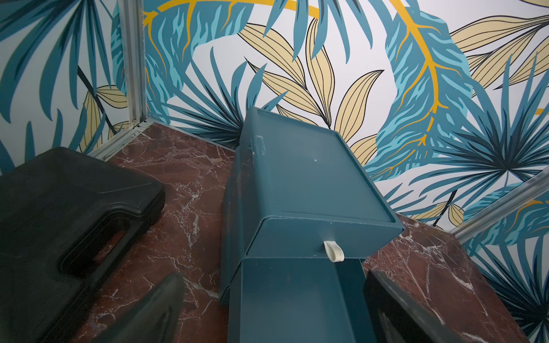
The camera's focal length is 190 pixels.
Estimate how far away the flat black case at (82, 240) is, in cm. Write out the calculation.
Real size ≈ 22.7 cm
Endpoints: (82, 154), (82, 314)
Size in pixels = 314 − 154 = 160 px
Depth = focal length × real size ÷ size in pixels = 190 × 22.7 ÷ 160 = 27.0 cm
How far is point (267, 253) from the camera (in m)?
0.214
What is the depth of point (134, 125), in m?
0.566
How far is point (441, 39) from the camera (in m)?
0.432
